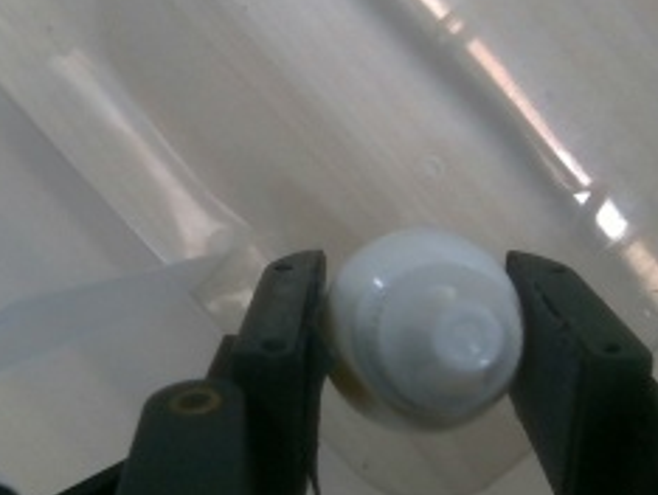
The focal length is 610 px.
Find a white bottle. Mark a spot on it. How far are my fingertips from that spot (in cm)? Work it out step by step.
Where the fingertips would meet: at (404, 294), depth: about 11.2 cm
White bottle: at (426, 324), depth: about 7.8 cm
Forward = object depth - fingertip depth = 7.8 - 11.2 = -3.4 cm
Right of the fingertips: about 0.0 cm
Down from the fingertips: about 0.2 cm
Total distance = sqrt(forward^2 + right^2 + down^2) = sqrt((-3.4)^2 + 0.0^2 + 0.2^2) = 3.4 cm
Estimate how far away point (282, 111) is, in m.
0.158
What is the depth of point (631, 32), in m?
0.149
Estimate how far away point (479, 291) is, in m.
0.081
